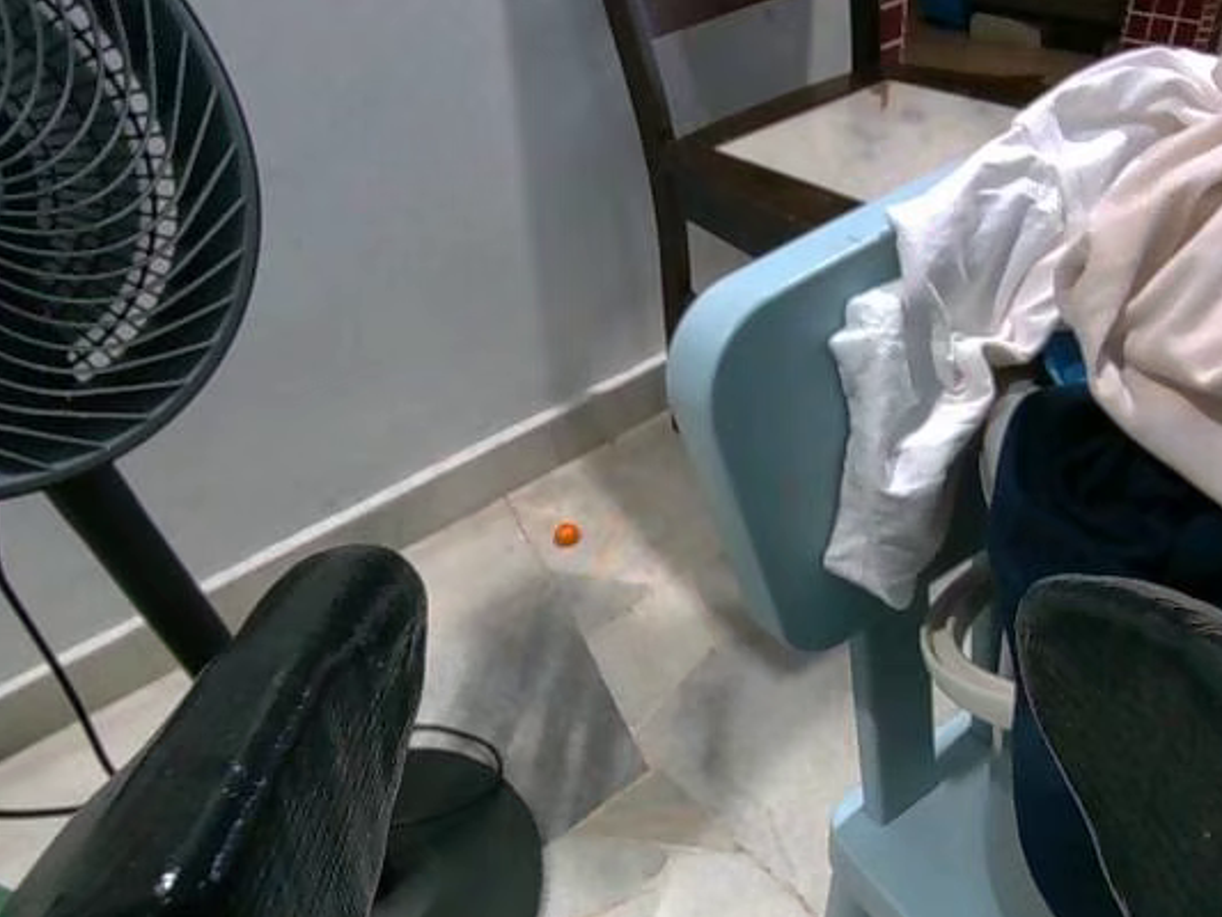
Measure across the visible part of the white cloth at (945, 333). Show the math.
Actual size ~ 21.0 cm
Edge pixels: (839, 502), (1120, 56)
Apparent size = sqrt((1120 - 839)**2 + (502 - 56)**2) = 527 px
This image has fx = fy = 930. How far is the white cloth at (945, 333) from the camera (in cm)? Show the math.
Distance = focal length * actual size / apparent size = 930 * 21.0 / 527 = 37.1 cm
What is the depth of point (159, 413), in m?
0.42
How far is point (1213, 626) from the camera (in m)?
0.07
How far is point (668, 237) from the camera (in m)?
1.12
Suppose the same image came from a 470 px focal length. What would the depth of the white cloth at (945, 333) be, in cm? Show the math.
Distance = focal length * actual size / apparent size = 470 * 21.0 / 527 = 18.7 cm
